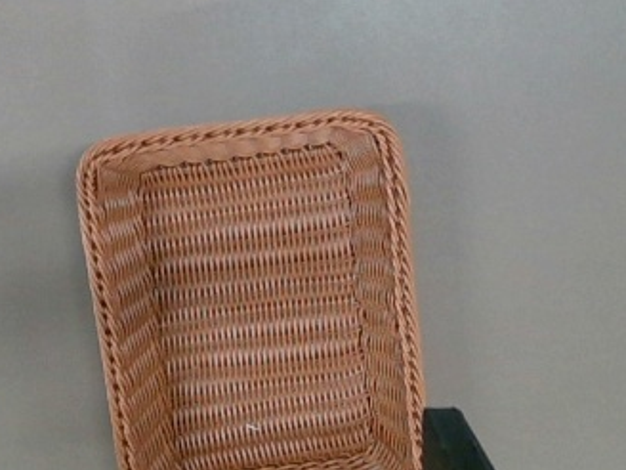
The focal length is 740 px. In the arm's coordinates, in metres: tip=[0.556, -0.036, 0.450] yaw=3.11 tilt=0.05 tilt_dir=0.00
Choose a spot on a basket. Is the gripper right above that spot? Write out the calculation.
Basket: pixel (247, 245)
Going straight down, the gripper lands at: (265, 164)
Gap right in the image ~ -0.017 m
Gap up in the image ~ -0.068 m
Image right, in the arm's axes = (cos(yaw), sin(yaw)) = (cos(3.11), sin(3.11)) = (-1.000, 0.032)
Image up, in the arm's axes = (-sin(yaw), cos(yaw)) = (-0.032, -1.000)
Move = gap right * image right + gap up * image up = -0.017 * (-1.000, 0.032) + (-0.068) * (-0.032, -1.000) = (0.019, 0.067) m
Goal = tip + move = (0.556, -0.036) + (0.019, 0.067) = (0.575, 0.031) m
Length of the move = sqrt(0.019**2 + 0.067**2) = 0.070 m
Lined up (within 0.02 m)? 0.070 >= 0.02, so no
